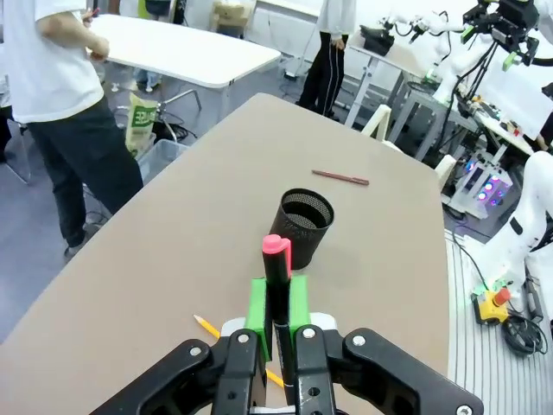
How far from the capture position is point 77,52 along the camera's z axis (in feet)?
2.121

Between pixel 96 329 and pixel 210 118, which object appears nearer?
pixel 96 329

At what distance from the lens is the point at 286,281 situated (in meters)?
0.144

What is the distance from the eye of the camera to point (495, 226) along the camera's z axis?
2541mm

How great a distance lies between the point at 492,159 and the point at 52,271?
3.166 metres

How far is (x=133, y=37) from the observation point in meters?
1.108

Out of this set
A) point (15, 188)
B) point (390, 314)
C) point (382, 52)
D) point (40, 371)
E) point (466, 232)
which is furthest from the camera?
point (466, 232)

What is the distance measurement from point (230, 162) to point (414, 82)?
89.77 inches

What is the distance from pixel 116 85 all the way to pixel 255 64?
2233mm

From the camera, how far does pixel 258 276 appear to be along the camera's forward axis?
0.470 meters

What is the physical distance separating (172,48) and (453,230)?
7.624 feet

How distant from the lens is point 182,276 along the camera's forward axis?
434 mm

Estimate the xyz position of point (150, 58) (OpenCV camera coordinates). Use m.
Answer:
(-0.458, -0.559, 0.964)

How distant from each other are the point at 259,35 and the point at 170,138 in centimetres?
254.9

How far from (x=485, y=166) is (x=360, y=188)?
2.197 m

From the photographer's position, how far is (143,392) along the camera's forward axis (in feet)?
0.247

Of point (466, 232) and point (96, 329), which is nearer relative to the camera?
point (96, 329)

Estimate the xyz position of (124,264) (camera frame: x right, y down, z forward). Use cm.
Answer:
(-22.5, 7.4, 41.8)

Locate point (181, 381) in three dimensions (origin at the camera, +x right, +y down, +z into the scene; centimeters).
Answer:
(-3.0, 5.2, 8.5)

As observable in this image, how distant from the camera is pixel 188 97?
2.642 m

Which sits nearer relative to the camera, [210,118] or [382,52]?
[382,52]

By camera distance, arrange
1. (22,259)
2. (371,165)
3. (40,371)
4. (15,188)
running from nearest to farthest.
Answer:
(40,371), (371,165), (22,259), (15,188)

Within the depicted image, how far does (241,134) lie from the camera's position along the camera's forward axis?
28.53 inches
